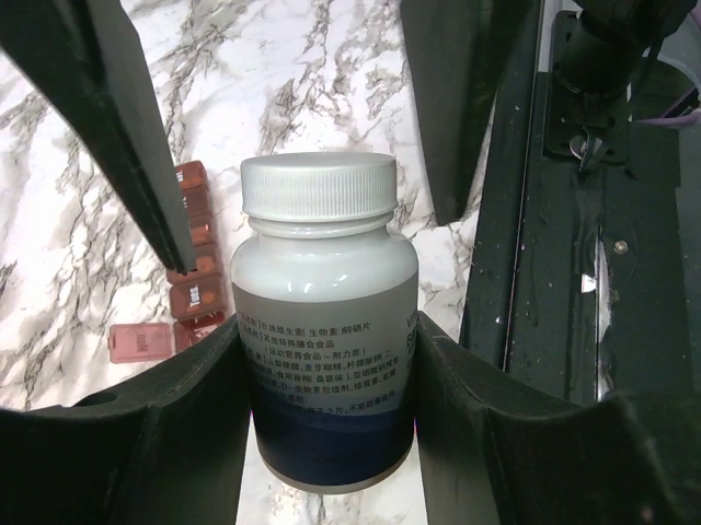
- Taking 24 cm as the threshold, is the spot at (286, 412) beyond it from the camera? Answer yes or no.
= no
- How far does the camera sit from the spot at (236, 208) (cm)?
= 37.8
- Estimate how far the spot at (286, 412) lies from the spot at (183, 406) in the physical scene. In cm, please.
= 3.3
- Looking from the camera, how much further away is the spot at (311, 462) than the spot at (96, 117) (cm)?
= 3.6
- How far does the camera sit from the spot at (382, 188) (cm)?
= 9.8
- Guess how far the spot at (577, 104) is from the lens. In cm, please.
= 39.9
